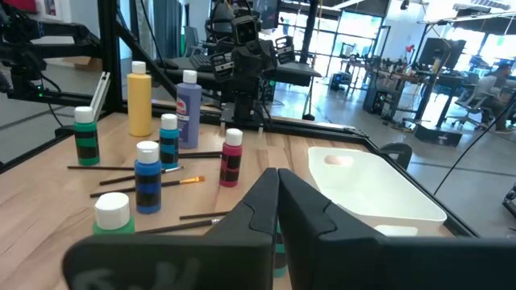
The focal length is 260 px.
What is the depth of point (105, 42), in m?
0.65
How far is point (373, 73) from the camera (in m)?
4.60
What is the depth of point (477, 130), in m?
4.33
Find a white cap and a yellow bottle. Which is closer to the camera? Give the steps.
White cap: at (111, 205), depth ~ 23.0 cm
Yellow bottle: at (139, 80), depth ~ 54.5 cm
Compare the depths: 23.0 < 54.5
Closer to the camera: white cap
